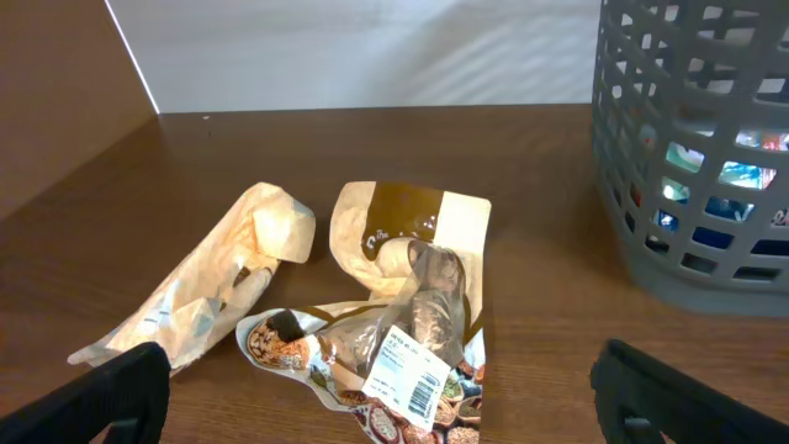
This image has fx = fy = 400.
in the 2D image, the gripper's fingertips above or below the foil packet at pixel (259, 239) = below
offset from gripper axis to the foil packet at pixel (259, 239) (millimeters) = left 114; down 88
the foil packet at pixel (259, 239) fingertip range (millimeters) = 265
